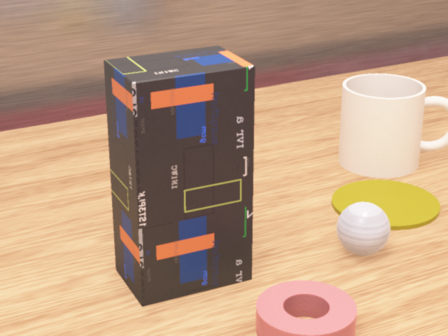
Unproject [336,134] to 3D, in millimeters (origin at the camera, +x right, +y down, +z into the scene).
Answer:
(123, -36, 935)

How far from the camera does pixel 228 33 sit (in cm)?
112.0

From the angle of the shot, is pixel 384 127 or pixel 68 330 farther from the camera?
pixel 384 127

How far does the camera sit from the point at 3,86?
39.40 inches

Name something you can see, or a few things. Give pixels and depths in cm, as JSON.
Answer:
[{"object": "mug", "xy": [384, 124], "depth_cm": 80.6}, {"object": "box", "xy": [181, 170], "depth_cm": 59.0}]

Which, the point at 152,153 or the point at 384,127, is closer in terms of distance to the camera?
the point at 152,153

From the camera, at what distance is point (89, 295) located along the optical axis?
2.074 ft

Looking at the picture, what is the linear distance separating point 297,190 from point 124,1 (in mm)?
375

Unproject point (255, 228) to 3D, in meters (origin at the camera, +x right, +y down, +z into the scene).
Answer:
(0.027, 0.052, 0.731)

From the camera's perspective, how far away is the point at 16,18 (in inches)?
38.58

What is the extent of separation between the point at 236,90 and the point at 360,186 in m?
0.256

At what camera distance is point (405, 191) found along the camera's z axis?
2.593 feet

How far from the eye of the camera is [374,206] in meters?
0.675

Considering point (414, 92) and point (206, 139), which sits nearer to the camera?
point (206, 139)

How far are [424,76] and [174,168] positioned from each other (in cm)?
63.2

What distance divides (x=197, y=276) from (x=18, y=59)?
47.8 centimetres

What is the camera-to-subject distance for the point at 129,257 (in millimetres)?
624

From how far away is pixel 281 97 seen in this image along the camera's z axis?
1051mm
